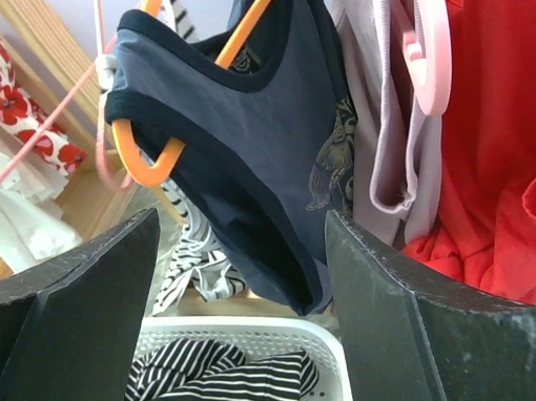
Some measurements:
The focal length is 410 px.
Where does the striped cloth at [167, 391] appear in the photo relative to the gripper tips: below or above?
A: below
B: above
A
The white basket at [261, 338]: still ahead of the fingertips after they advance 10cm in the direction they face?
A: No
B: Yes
A
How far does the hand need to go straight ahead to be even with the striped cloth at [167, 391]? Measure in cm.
1.4cm
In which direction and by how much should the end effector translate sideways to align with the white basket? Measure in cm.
right: 1.3cm
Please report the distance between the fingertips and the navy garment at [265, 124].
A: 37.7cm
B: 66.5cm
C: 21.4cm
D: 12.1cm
C
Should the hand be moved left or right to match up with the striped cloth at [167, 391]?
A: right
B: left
B
